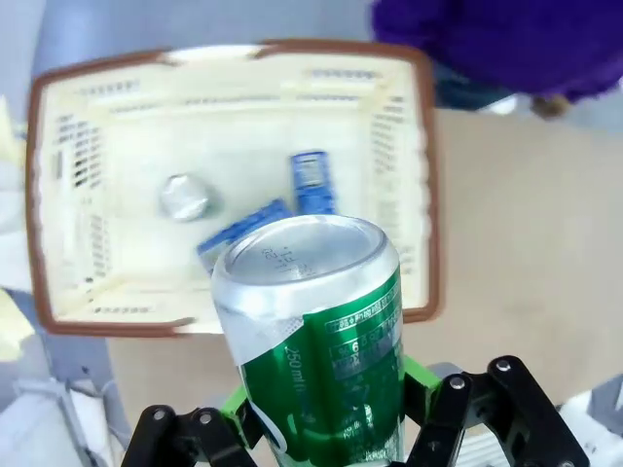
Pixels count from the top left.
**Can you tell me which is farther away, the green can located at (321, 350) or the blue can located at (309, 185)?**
Probably the blue can.

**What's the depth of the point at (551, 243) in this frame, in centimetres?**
Maybe 59.3 centimetres.

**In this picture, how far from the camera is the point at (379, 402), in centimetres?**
Around 10.3 centimetres.

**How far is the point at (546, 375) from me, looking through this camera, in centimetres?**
The depth is 62.5 centimetres.

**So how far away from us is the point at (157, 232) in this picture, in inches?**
Roughly 17.7 inches.

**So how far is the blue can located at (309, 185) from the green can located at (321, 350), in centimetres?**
Around 37.3 centimetres, point to point.

